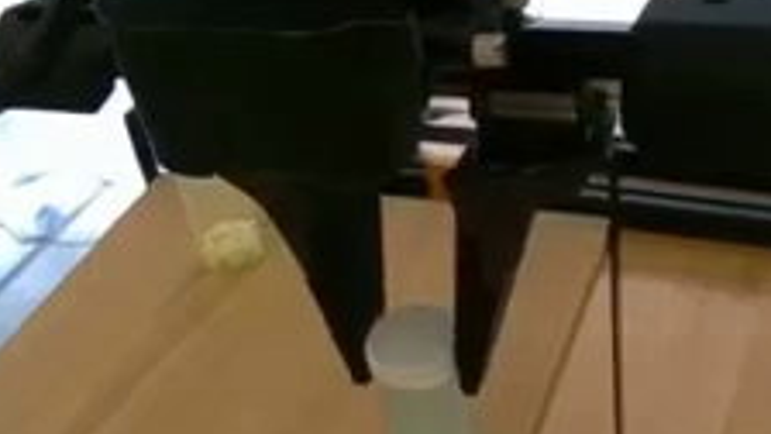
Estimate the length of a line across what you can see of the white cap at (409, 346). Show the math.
Actual size ≈ 2.2 cm
Endpoints: (366, 346), (452, 346)
Size in pixels = 452 − 366 = 86 px
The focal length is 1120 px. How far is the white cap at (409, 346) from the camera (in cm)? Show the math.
Depth = focal length × actual size / size in pixels = 1120 × 2.2 / 86 = 28.7 cm
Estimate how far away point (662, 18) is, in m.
0.23
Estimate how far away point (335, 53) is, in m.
0.18
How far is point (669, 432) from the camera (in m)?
0.55
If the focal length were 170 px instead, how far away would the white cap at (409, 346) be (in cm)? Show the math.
Depth = focal length × actual size / size in pixels = 170 × 2.2 / 86 = 4.3 cm
